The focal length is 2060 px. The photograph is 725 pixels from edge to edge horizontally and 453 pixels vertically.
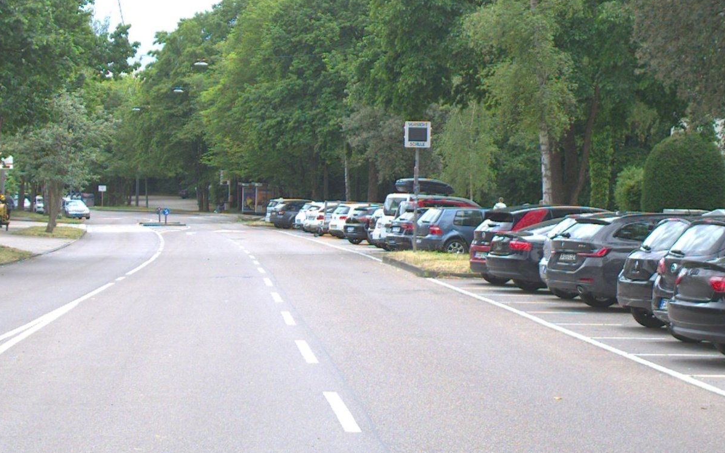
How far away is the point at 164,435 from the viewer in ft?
45.1

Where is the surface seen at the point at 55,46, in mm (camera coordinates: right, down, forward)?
(-6610, -3855, 44261)

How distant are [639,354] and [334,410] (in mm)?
7063

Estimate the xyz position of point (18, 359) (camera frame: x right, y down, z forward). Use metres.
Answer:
(-3.32, 1.28, 19.85)

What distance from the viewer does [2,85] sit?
47.1 m

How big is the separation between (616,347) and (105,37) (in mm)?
31382

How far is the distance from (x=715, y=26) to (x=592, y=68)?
24250mm

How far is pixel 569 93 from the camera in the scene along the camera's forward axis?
156 feet

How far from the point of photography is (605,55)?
184 feet

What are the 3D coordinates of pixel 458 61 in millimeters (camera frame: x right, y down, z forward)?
(2576, -4421, 55743)

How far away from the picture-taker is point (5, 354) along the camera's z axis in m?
20.5

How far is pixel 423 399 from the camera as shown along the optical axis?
650 inches

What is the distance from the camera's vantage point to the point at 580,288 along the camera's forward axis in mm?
30434

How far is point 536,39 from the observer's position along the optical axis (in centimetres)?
4755

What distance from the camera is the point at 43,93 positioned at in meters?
51.2
